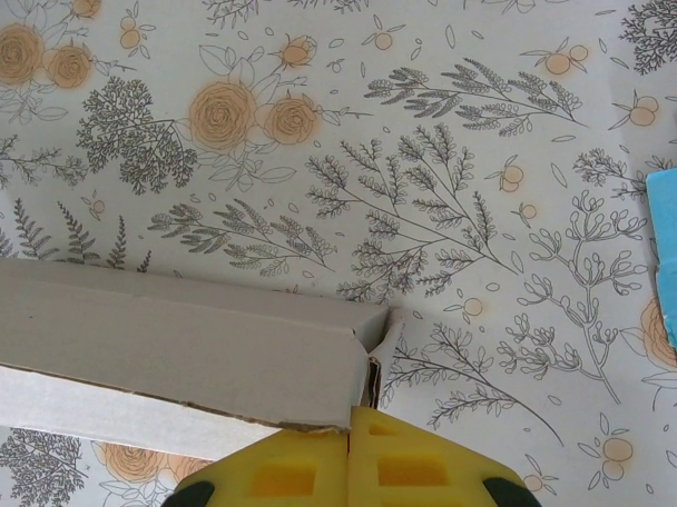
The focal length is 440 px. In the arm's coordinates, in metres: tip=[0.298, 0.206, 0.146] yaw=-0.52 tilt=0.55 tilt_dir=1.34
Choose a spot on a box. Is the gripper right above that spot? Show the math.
Box: pixel (174, 366)
Going straight down, the gripper lands at: (390, 358)
Error right in the image ≈ -0.037 m
Error up in the image ≈ 0.014 m
Image right, in the arm's axes = (cos(yaw), sin(yaw)) = (cos(-0.52), sin(-0.52)) = (0.868, -0.497)
Image up, in the arm's axes = (-sin(yaw), cos(yaw)) = (0.497, 0.868)
Move = error right · image right + error up · image up = -0.037 · (0.868, -0.497) + 0.014 · (0.497, 0.868) = (-0.025, 0.031) m
Goal = tip + move = (0.298, 0.206) + (-0.025, 0.031) = (0.273, 0.237) m
Length of the move = √((-0.025)² + 0.031²) = 0.040 m
Lined up (within 0.02 m)? 0.040 ≥ 0.02, so no
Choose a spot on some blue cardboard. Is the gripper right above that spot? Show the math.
Blue cardboard: pixel (670, 188)
Going straight down, the gripper lands at: (390, 358)
Error right in the image ≈ 0.129 m
Error up in the image ≈ 0.076 m
Image right, in the arm's axes = (cos(yaw), sin(yaw)) = (cos(-0.52), sin(-0.52)) = (0.868, -0.497)
Image up, in the arm's axes = (-sin(yaw), cos(yaw)) = (0.497, 0.868)
Move = error right · image right + error up · image up = 0.129 · (0.868, -0.497) + 0.076 · (0.497, 0.868) = (0.150, 0.002) m
Goal = tip + move = (0.298, 0.206) + (0.150, 0.002) = (0.448, 0.208) m
Length of the move = √(0.150² + 0.002²) = 0.150 m
Lined up (within 0.02 m)? 0.150 ≥ 0.02, so no
